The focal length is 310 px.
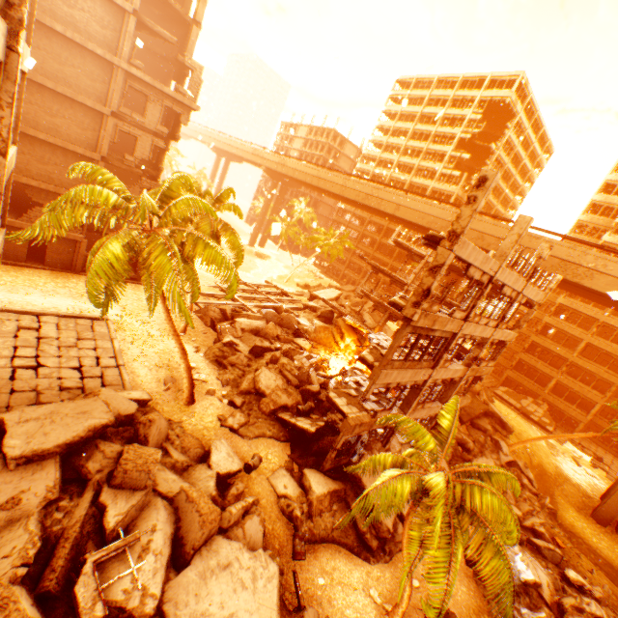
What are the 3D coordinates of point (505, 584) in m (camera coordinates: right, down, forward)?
(5.36, 7.51, 8.42)

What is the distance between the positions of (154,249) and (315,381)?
13.3 m

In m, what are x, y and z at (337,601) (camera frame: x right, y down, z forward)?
(1.07, 10.92, 11.55)

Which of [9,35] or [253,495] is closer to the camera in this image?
[9,35]

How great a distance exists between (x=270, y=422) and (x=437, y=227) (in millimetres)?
31101

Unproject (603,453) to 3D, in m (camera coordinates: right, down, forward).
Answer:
(37.44, 18.32, 39.22)

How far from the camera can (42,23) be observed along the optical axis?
1792 centimetres

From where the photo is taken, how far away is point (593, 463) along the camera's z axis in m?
34.7

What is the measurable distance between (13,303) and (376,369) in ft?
68.8

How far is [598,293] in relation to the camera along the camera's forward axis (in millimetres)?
27172

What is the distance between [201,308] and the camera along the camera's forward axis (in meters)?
26.6

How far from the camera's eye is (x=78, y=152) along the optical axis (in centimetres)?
2136

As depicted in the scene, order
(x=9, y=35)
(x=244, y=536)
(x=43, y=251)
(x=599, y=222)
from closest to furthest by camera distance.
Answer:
(x=9, y=35) → (x=244, y=536) → (x=43, y=251) → (x=599, y=222)

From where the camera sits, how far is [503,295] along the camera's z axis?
17.5m

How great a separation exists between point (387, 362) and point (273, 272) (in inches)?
2051

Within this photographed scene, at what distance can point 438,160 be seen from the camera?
59.6 metres

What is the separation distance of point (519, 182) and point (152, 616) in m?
77.4

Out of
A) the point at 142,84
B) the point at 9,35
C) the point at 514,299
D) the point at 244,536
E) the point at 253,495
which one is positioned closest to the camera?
the point at 9,35

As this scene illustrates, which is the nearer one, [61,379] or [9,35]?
[9,35]

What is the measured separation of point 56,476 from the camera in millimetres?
9227

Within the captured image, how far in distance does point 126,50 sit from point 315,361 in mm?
25118

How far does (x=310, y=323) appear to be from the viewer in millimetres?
31406
